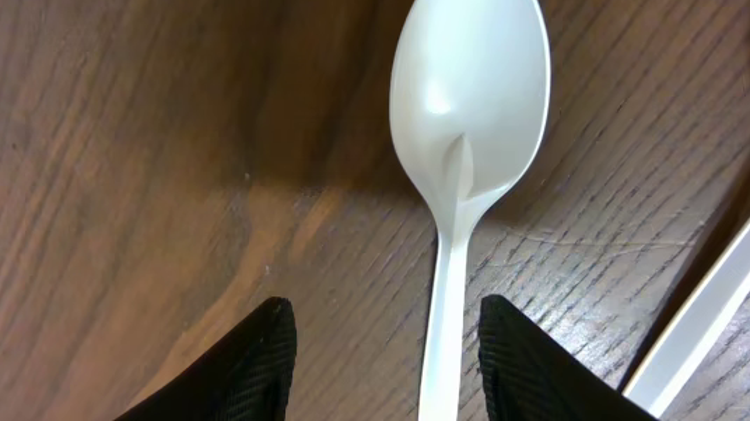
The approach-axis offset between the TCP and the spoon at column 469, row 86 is 0.04 m.
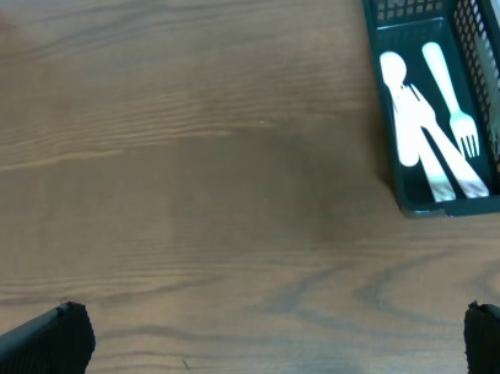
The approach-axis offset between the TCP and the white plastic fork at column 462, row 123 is 0.37 m.
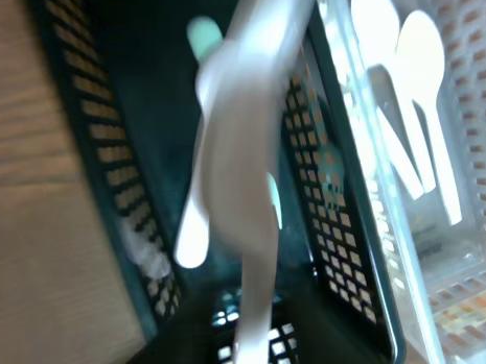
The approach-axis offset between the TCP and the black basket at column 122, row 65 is 0.16 m.
